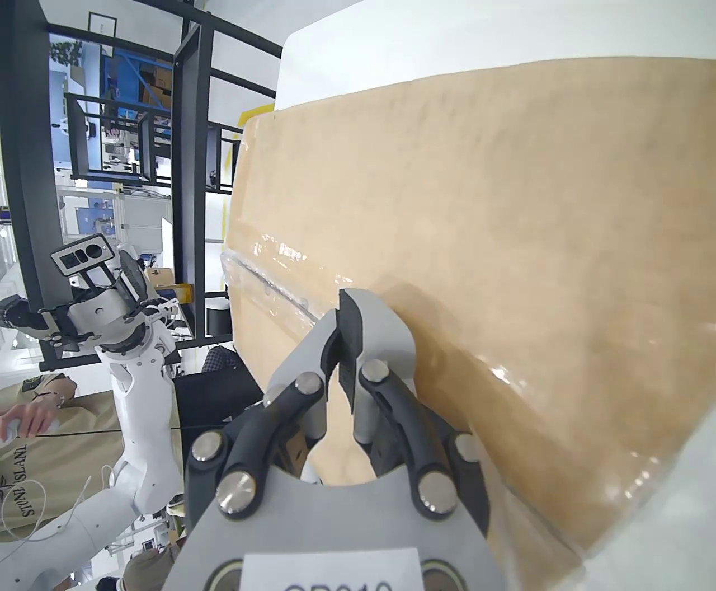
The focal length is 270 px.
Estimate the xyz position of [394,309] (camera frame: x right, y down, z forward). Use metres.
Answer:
(0.019, 0.007, 0.117)

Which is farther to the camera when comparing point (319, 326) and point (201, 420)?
point (201, 420)

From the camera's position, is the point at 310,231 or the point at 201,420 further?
the point at 201,420

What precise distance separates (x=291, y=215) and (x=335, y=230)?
4.7cm

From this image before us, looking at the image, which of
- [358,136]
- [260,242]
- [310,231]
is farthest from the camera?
[260,242]

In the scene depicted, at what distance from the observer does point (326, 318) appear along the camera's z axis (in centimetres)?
11.2

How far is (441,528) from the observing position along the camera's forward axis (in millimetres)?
49

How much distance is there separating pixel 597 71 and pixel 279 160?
17.3cm

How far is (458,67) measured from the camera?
0.246 meters

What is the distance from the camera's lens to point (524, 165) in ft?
0.245

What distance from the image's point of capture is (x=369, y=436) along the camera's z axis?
3.27 inches

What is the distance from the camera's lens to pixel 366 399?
0.250 ft

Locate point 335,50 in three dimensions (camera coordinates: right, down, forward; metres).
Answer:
(-0.021, -0.365, 0.383)

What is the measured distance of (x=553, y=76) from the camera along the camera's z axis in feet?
0.230

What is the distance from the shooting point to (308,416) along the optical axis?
7.6 centimetres

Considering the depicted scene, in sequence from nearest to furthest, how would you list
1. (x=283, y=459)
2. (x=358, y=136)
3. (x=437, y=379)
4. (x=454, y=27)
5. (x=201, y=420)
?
(x=283, y=459), (x=437, y=379), (x=358, y=136), (x=454, y=27), (x=201, y=420)

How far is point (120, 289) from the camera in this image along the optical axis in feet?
1.016

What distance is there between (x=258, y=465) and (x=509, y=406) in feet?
0.254

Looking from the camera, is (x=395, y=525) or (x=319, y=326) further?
(x=319, y=326)

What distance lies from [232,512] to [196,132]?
749 millimetres

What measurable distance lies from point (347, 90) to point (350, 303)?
1.318 ft

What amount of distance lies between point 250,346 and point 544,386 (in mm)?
238

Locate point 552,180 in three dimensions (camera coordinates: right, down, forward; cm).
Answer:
(5.5, -3.1, 7.0)
